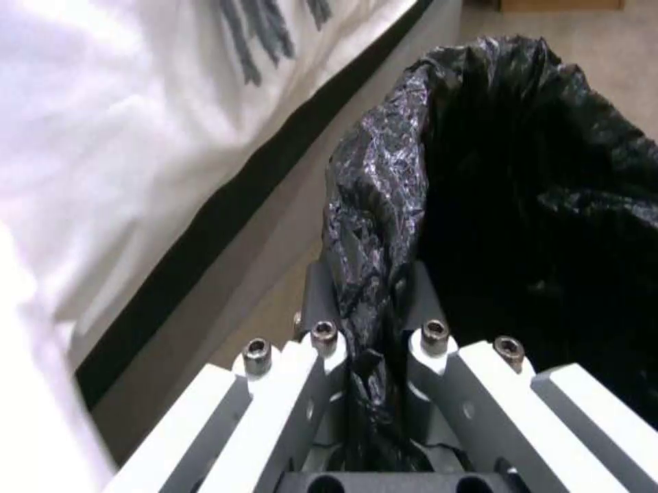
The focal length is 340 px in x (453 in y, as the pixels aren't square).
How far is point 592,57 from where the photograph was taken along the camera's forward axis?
981 millimetres

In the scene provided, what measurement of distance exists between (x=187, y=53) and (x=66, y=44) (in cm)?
7.2

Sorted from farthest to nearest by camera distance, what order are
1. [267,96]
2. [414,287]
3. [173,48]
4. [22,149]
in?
[267,96]
[173,48]
[22,149]
[414,287]

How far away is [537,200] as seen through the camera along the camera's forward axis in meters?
0.18

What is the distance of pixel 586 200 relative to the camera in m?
0.17

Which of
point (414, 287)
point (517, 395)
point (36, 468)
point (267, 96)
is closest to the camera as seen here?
point (517, 395)

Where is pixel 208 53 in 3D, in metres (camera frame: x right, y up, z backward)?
(-0.095, 0.112, -0.255)

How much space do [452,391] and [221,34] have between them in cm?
26.0

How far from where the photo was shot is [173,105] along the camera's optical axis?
24.1cm

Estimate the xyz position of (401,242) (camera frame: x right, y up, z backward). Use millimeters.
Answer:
(21, 1, -103)

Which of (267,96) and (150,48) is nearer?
(150,48)

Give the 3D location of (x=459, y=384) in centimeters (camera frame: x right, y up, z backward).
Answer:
(3.2, -2.5, -8.3)

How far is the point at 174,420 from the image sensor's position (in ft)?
0.24

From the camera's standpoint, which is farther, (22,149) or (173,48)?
(173,48)

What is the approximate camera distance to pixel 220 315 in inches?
19.99

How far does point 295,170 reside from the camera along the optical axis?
0.55 metres

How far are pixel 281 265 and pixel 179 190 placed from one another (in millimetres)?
339

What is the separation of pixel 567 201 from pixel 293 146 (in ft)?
1.15

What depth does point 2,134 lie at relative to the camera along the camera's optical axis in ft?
0.59

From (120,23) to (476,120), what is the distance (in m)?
0.22

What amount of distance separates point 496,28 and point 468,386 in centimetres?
143.1

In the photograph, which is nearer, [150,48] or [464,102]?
[464,102]

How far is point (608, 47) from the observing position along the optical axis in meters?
1.00
